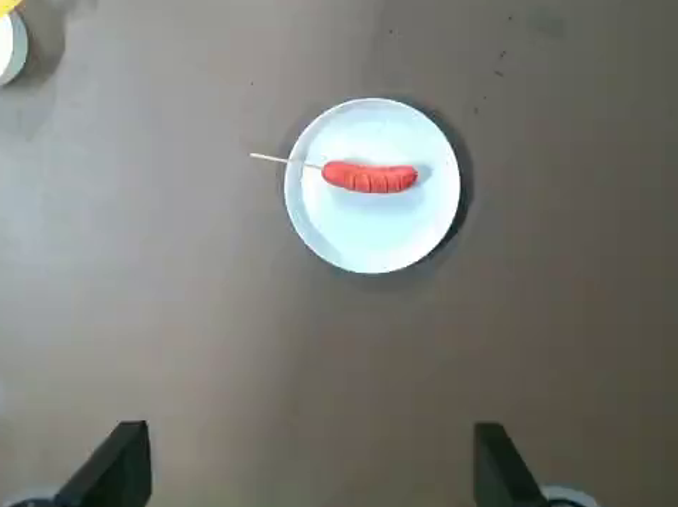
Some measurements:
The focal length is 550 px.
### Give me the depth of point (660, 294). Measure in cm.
59.7 cm

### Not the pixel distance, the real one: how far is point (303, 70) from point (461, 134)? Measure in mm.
180 mm

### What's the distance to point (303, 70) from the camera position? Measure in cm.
57.3 cm

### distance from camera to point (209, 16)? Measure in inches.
22.3 in

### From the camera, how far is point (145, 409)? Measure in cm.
66.1 cm

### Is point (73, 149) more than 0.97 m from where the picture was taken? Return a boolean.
false

